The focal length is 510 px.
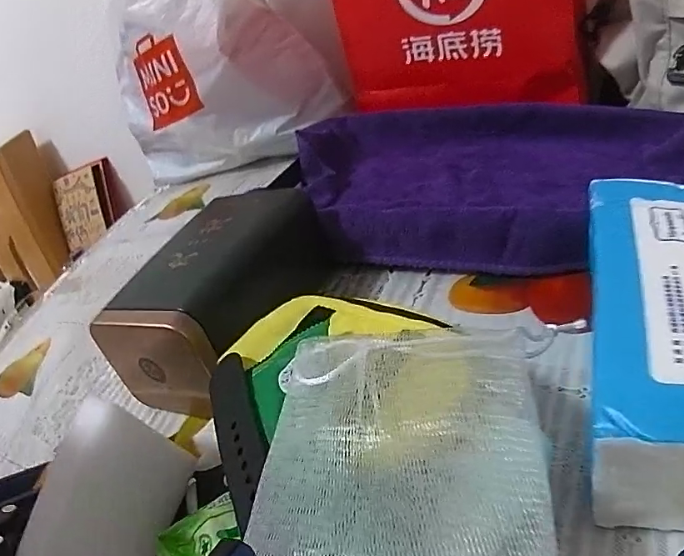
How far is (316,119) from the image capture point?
533 mm

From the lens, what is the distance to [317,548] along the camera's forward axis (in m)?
0.12

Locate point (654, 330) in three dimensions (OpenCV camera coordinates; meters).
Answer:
(0.097, 0.013, 0.140)

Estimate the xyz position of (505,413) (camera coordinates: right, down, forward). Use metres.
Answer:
(0.046, 0.038, 0.135)

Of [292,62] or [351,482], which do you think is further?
[292,62]

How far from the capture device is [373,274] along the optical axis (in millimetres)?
311

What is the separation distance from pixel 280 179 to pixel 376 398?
0.29 m

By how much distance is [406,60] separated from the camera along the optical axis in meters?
0.47

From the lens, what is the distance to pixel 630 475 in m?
0.12

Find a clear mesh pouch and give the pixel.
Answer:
[406,525]

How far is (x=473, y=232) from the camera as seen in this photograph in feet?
0.89

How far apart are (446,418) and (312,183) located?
0.996ft

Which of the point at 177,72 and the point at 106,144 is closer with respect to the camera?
the point at 177,72

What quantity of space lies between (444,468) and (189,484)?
4.84 inches

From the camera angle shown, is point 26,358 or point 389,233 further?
point 26,358

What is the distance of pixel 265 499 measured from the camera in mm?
136

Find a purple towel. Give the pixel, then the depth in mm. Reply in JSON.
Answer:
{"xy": [519, 192], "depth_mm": 347}

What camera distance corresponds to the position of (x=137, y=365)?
249 mm

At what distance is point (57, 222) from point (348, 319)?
0.96 m
